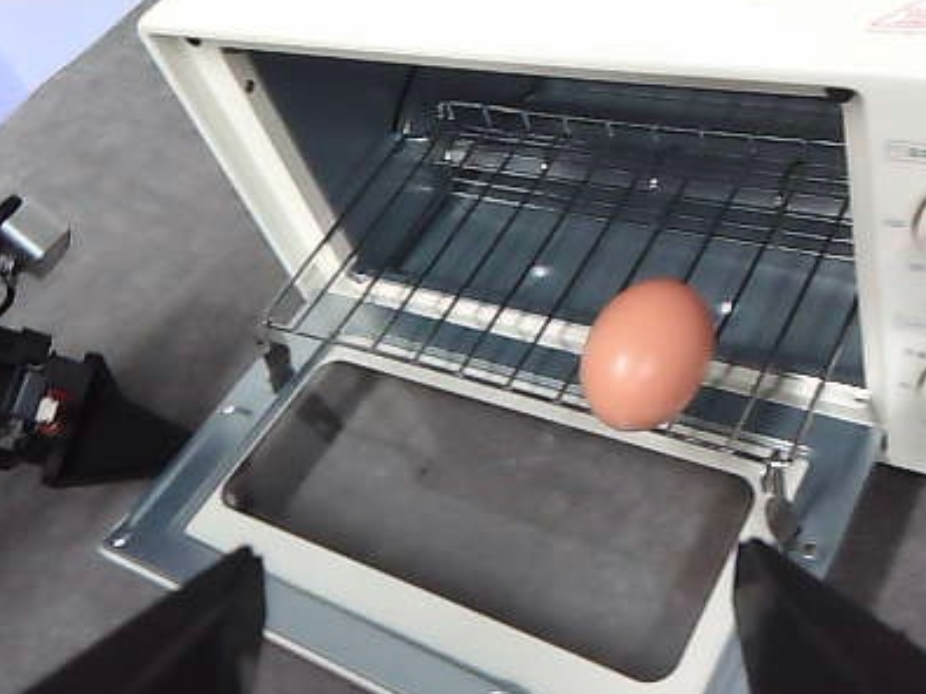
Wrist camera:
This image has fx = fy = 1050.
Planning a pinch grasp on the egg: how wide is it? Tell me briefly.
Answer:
Roughly 1.7 inches.
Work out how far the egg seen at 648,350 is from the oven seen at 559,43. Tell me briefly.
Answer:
Approximately 4.3 inches.
